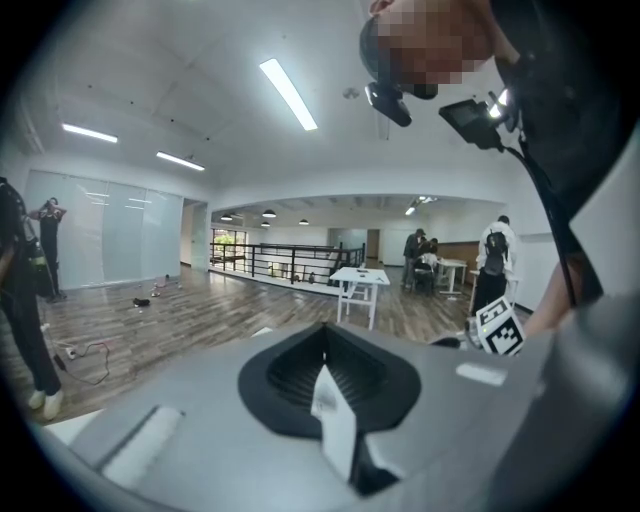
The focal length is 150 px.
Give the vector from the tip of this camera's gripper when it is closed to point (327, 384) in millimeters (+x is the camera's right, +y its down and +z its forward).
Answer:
(3, 261, 183)

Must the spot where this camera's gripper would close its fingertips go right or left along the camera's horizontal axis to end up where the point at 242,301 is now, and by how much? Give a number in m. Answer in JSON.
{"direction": "left", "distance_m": 1.389}

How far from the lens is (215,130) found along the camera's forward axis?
2464 millimetres

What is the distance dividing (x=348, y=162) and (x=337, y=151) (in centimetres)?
38.6

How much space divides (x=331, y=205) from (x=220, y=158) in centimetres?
367.4

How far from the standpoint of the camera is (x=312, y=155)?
3133 millimetres

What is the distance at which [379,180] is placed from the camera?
2729 mm

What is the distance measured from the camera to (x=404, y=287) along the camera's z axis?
145.48 inches

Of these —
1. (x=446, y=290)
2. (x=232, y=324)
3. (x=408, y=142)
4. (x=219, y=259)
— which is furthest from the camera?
(x=219, y=259)

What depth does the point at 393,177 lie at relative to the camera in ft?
8.666

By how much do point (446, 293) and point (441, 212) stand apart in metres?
2.913

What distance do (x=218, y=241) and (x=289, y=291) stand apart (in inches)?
122.04

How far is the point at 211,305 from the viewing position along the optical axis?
2.025 m

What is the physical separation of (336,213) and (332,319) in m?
3.395

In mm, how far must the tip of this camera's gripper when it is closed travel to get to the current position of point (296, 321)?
2042

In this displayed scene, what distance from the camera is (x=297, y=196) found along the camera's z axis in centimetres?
328.4

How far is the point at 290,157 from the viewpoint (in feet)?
10.874

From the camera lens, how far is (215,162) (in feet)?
12.109

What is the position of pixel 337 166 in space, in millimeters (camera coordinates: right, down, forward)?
(311, -1827, 2973)

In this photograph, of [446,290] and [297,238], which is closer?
[446,290]

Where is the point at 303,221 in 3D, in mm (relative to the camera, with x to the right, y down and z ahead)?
(-588, -933, 4522)

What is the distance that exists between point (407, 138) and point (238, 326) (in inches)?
171.82

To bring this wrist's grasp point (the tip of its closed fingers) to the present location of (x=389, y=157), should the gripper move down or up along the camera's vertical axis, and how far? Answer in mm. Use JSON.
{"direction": "up", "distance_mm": 1966}

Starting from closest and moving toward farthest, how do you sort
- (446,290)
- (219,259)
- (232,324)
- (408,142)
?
1. (232,324)
2. (408,142)
3. (446,290)
4. (219,259)

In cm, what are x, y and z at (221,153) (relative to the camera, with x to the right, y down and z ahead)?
(-283.2, -276.3, 333.5)

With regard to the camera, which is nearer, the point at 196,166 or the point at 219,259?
the point at 196,166

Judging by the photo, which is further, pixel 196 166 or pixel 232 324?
pixel 196 166
